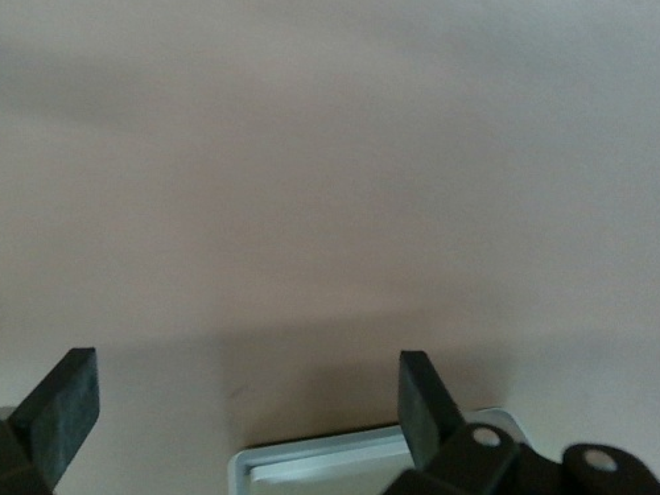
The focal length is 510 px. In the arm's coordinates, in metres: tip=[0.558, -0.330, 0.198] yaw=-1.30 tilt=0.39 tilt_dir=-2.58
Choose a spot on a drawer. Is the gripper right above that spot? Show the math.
Drawer: pixel (354, 449)
Going straight down, the gripper lands at: (228, 143)
Gap right in the image ≈ 0.102 m
Gap up in the image ≈ -0.321 m
Image right, in the arm's axes = (cos(yaw), sin(yaw)) = (cos(-1.30), sin(-1.30)) = (0.267, -0.964)
Image up, in the arm's axes = (-sin(yaw), cos(yaw)) = (0.964, 0.267)
Move = gap right × image right + gap up × image up = 0.102 × (0.267, -0.964) + (-0.321) × (0.964, 0.267) = (-0.282, -0.184) m
Goal = tip + move = (0.558, -0.330) + (-0.282, -0.184) = (0.276, -0.514) m
Distance to move = √((-0.282)² + (-0.184)²) = 0.337 m
Lined up (within 0.02 m)? 0.337 ≥ 0.02, so no
